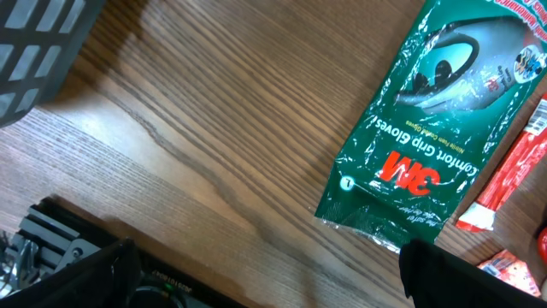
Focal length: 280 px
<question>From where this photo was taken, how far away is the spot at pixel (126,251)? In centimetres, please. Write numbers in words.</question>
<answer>Nine centimetres</answer>
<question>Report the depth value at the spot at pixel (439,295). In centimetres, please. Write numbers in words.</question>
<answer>Eight centimetres</answer>
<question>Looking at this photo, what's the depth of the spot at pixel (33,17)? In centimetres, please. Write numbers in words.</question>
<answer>Fifteen centimetres</answer>
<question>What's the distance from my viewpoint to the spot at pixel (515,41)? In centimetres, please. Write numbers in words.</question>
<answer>Twenty-three centimetres</answer>
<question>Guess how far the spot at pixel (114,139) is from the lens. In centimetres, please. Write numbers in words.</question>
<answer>Twenty-six centimetres</answer>
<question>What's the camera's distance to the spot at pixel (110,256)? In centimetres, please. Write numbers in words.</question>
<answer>Eight centimetres</answer>
